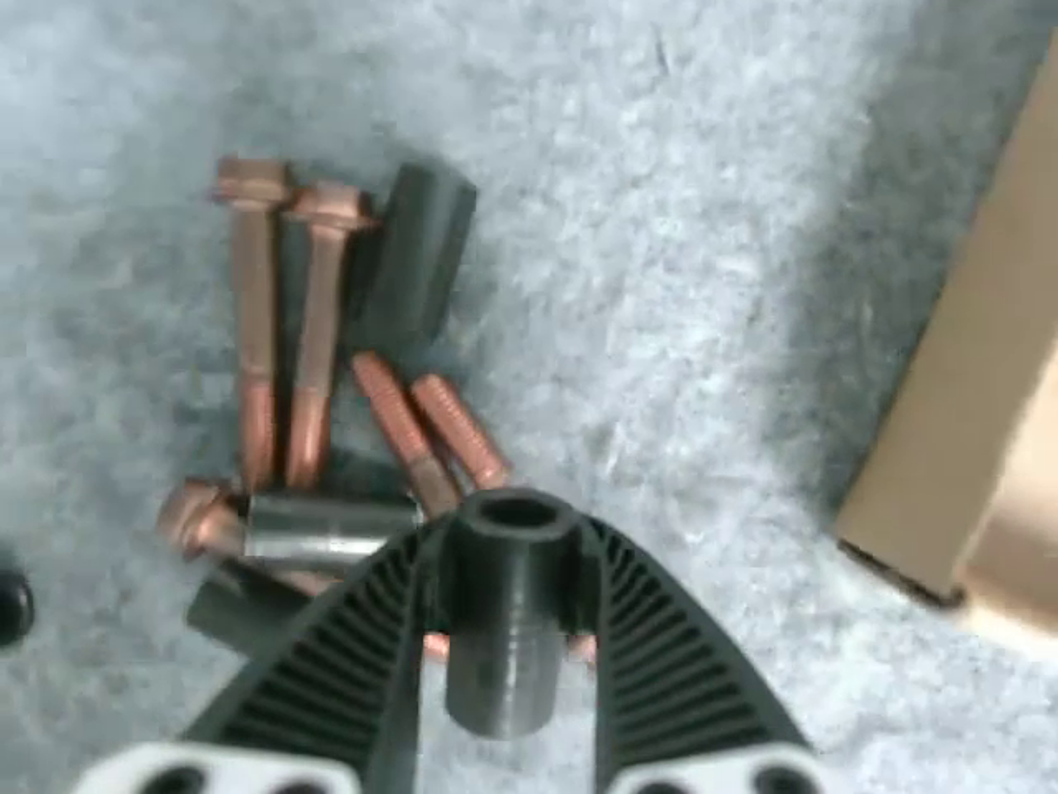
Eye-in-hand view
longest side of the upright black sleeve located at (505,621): 4cm
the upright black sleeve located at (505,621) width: 2cm
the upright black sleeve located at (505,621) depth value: 12cm
